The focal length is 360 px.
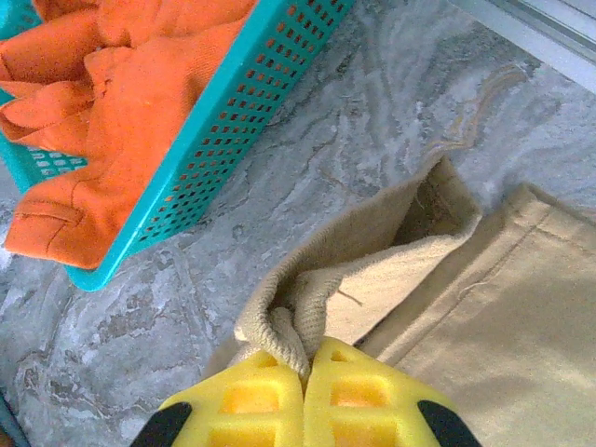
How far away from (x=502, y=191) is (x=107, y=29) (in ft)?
1.101

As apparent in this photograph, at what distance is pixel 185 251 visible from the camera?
0.360 meters

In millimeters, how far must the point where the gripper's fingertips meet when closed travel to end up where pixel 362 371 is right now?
23

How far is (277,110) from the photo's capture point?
29.8cm

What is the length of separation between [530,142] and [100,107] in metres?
0.339

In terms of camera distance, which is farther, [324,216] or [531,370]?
[324,216]

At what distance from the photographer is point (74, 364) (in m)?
0.474

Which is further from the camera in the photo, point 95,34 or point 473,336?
point 95,34

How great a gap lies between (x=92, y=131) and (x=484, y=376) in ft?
1.198

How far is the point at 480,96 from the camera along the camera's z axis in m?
0.224

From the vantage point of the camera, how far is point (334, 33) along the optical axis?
0.886 feet

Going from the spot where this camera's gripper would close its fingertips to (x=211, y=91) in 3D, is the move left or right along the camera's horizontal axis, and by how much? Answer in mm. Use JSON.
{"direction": "left", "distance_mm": 48}

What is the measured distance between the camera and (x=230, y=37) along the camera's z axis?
19.3cm

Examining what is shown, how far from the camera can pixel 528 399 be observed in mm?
216

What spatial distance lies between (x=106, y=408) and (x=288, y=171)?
0.381 m

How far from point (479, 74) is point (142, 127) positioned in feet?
0.786

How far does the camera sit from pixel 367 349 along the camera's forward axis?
0.262 meters

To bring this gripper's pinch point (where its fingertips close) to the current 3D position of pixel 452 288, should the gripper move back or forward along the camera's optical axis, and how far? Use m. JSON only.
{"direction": "forward", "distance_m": 0.139}

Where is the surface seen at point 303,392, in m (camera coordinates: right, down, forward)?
(0.001, 0.031, 0.067)

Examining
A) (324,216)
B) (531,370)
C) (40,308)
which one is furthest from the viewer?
(40,308)

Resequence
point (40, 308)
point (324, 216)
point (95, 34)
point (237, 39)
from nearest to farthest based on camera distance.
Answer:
point (237, 39)
point (324, 216)
point (95, 34)
point (40, 308)

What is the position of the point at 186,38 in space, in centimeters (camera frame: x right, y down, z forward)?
(-6.7, -11.1, 21.6)

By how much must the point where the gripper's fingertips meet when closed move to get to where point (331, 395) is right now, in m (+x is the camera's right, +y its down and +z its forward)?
(0.005, -0.003, -0.025)

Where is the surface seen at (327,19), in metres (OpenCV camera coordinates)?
(0.019, -0.138, 0.243)

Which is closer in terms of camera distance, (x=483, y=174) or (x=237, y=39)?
(x=237, y=39)

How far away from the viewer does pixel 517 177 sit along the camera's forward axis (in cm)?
21.7

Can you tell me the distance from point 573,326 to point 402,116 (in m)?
0.162
